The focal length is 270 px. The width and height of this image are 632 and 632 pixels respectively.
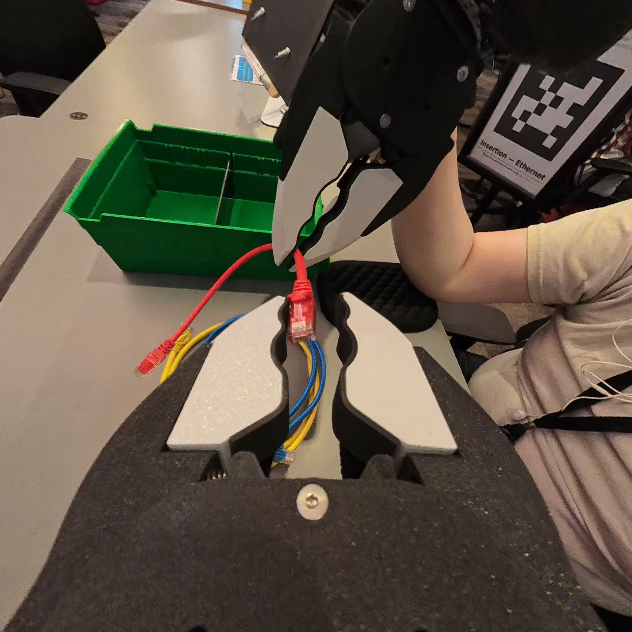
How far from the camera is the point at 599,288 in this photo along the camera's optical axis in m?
0.32

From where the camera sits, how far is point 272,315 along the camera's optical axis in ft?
0.36

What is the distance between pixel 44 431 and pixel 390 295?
0.42 metres

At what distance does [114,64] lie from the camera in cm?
75.9

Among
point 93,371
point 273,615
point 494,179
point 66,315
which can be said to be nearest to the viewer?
point 273,615

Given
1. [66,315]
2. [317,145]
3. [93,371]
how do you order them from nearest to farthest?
[317,145] < [93,371] < [66,315]

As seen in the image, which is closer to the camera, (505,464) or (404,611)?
(404,611)

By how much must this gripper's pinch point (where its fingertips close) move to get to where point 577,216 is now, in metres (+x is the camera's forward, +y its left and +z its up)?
(0.180, -0.320, 0.113)

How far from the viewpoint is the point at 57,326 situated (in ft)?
1.01

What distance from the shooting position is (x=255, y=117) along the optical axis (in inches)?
29.06

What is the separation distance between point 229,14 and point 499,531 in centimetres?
188.7

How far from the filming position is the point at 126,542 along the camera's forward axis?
44 mm

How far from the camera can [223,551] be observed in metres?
0.04

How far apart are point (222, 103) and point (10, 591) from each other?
3.195 ft

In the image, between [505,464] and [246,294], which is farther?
[246,294]

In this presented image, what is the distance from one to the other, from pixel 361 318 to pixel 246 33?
101.1cm

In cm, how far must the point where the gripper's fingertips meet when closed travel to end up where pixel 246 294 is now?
25.4

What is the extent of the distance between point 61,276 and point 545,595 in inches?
19.01

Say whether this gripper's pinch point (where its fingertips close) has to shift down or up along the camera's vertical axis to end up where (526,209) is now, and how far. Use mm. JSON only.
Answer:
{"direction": "up", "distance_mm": 650}

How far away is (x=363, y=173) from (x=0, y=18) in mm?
1343

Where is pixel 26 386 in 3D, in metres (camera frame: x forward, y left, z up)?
(0.270, 0.294, -0.072)

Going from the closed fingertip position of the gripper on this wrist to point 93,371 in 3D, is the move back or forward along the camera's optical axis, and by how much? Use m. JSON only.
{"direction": "forward", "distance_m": 0.144}

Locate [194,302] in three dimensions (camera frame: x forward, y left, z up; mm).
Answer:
(356, 164, 19)

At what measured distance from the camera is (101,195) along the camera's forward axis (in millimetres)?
324

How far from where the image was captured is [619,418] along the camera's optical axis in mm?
279

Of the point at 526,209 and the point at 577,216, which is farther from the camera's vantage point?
the point at 526,209

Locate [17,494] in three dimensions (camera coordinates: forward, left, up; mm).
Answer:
(226, 253, -152)
